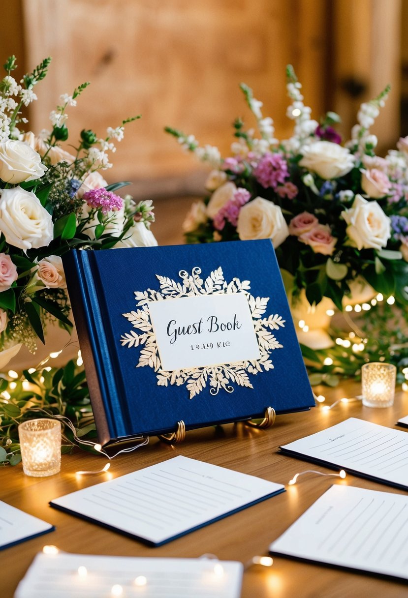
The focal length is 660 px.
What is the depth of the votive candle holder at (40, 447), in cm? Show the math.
Opposite edges: (40, 418), (40, 477)
Actual span ≈ 8.4 cm
Span in pixels = 477 − 418 = 59 px
Distance = focal length × actual span ÷ span in pixels = 660 × 8.4 ÷ 59 = 94.0 cm
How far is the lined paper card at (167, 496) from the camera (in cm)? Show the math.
Opposite edges: (50, 503), (283, 487)
Actual span ≈ 30.2 cm
Span in pixels = √((283 − 50)² + (503 − 487)²) = 234 px
Distance = focal length × actual span ÷ span in pixels = 660 × 30.2 ÷ 234 = 85.2 cm
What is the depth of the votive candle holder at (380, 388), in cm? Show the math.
Opposite edges: (378, 362), (378, 408)
Actual span ≈ 8.7 cm
Span in pixels = 408 − 362 = 46 px
Distance = focal length × actual span ÷ span in pixels = 660 × 8.7 ÷ 46 = 124.8 cm
